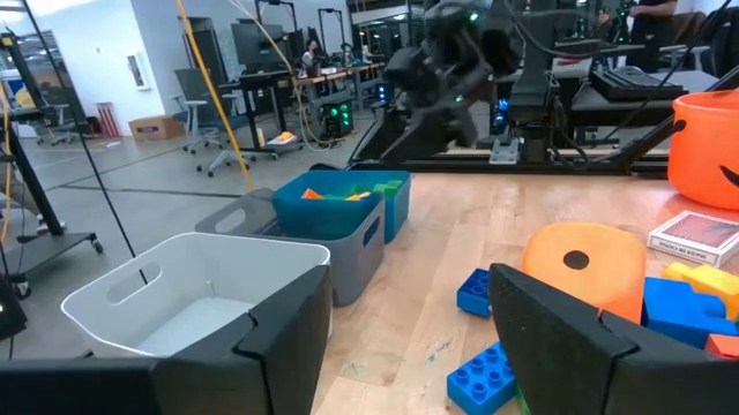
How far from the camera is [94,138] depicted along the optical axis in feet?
21.163

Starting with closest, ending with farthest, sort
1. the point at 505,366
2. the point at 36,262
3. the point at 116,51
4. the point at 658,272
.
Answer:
the point at 505,366 < the point at 658,272 < the point at 36,262 < the point at 116,51

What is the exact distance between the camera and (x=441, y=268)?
440 millimetres

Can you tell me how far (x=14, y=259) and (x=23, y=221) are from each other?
27.16 inches

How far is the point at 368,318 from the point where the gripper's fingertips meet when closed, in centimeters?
27.5

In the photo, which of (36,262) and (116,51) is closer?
(36,262)

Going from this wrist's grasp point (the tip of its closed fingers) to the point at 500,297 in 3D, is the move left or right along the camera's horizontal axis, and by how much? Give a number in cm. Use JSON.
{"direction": "right", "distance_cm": 2.3}

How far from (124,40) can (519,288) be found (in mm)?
6919

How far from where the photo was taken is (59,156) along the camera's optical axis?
5.243 metres

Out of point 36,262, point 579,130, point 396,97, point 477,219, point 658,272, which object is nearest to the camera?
point 658,272

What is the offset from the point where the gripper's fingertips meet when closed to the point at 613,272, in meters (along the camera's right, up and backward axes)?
(0.156, -0.023, -0.146)

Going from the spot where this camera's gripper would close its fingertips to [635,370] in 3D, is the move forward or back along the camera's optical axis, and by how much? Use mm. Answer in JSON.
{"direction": "back", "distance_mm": 56}

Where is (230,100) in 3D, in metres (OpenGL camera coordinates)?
(-1.757, 1.365, -4.603)

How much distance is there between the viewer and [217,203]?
3.178 metres

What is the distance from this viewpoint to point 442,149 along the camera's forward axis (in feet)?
1.439

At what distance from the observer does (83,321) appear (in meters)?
0.308

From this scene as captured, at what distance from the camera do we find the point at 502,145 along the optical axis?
808 mm

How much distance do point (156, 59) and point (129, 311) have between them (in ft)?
21.214

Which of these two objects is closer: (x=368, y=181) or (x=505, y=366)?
(x=505, y=366)

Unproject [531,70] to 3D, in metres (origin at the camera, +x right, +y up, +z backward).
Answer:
(0.276, 0.244, -0.645)

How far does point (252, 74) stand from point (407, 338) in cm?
385.9

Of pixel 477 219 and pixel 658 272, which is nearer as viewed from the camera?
pixel 658 272

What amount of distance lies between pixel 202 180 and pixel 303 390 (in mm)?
4117

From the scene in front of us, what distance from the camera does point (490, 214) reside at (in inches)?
22.05

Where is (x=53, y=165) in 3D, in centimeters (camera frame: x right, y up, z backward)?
(-427.0, 61.3, -495.3)

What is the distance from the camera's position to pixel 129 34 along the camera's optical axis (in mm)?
5339

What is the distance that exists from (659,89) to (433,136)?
2.439 feet
